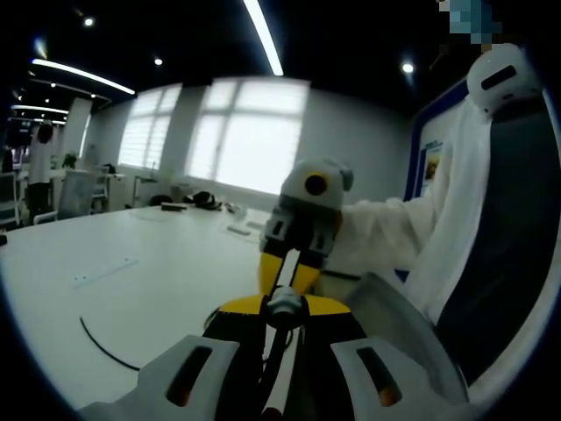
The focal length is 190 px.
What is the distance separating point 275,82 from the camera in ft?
7.350

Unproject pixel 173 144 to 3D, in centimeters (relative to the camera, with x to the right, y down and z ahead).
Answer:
(-180.4, -110.2, 254.7)

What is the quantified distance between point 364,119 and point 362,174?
77.9 centimetres

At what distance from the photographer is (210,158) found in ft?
8.205

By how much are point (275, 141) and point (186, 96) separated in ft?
6.166

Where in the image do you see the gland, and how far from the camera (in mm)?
(282, 303), 93 mm

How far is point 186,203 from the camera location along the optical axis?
1520mm

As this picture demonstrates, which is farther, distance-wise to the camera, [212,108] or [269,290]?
[212,108]

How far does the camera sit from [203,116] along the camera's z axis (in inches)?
96.00

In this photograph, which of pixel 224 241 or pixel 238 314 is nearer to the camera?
pixel 238 314

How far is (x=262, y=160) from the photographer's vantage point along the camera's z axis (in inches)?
94.89

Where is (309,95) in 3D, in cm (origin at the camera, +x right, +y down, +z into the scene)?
(36.9, -159.9, 219.3)

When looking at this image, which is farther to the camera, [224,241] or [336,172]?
[224,241]

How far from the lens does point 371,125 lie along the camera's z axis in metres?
2.127

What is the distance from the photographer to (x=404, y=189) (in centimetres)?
216.0

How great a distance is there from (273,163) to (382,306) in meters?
2.301

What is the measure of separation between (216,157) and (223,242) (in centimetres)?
195.2

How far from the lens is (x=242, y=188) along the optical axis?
2486mm
